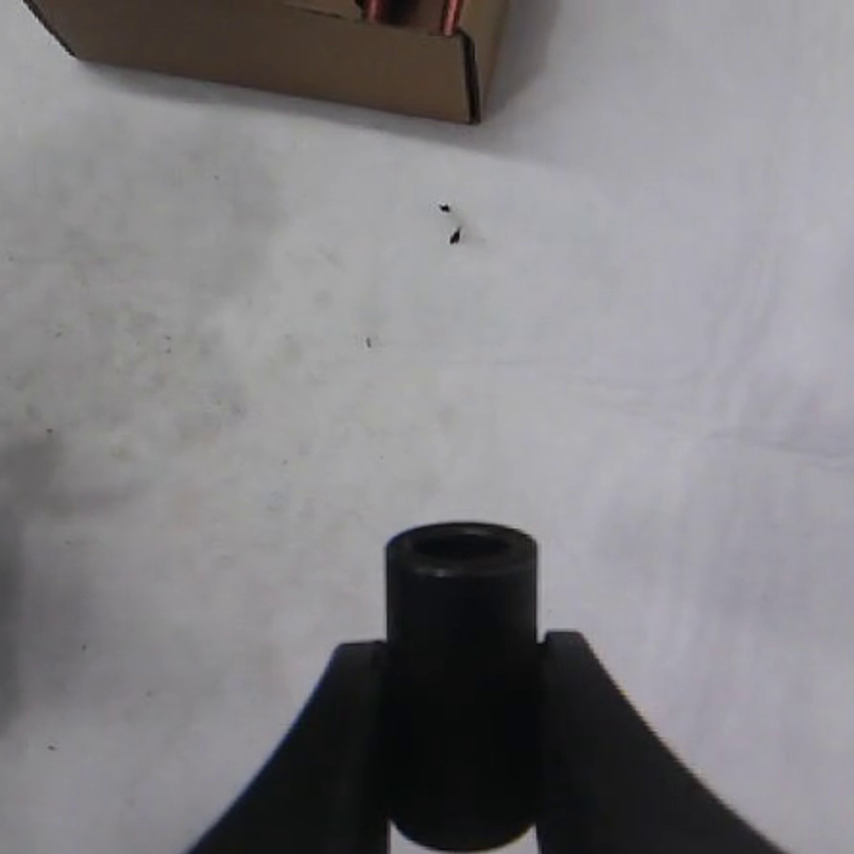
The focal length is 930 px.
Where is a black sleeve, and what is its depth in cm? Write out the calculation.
Pixel: (462, 596)
Edges: (462, 523), (462, 849)
Span in pixels = 849 - 523 = 326 px
Physical span ≈ 3.6 cm
Depth = focal length · physical span / span in pixels = 930 · 3.6 / 326 = 10.3 cm
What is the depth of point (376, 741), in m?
0.094
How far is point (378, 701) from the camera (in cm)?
9.8
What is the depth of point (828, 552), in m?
0.274
